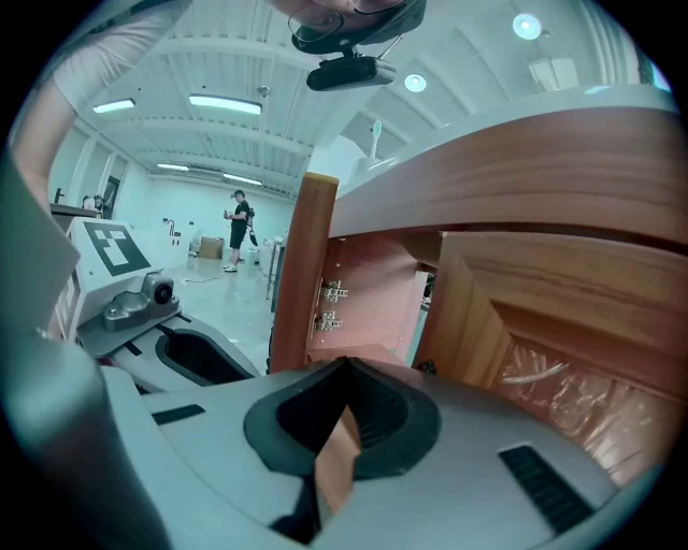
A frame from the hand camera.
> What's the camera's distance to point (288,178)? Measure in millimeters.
4311 millimeters.
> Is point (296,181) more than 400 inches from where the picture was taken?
Nope.
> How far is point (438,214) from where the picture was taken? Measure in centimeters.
12 centimeters.
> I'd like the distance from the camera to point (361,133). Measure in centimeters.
521 centimeters.
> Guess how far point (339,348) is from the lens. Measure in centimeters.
41 centimeters.
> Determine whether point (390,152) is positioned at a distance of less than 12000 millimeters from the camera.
Yep.
